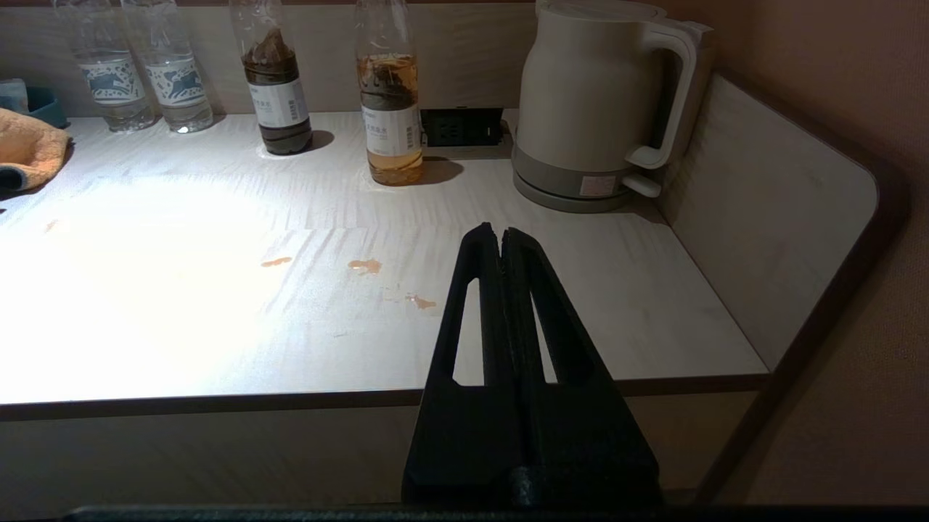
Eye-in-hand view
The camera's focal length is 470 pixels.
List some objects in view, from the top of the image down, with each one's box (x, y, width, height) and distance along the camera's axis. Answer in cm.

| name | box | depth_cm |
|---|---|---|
| clear plastic water bottle | [53, 0, 102, 132] | 59.3 |
| clear plastic water bottle | [121, 0, 92, 133] | 58.4 |
| beige electric kettle | [512, 0, 201, 212] | 43.9 |
| bottle with amber liquid | [356, 0, 67, 185] | 46.1 |
| bottle with amber liquid | [229, 0, 83, 155] | 53.0 |
| blue container | [27, 87, 41, 41] | 65.4 |
| black power socket | [421, 108, 82, 39] | 61.2 |

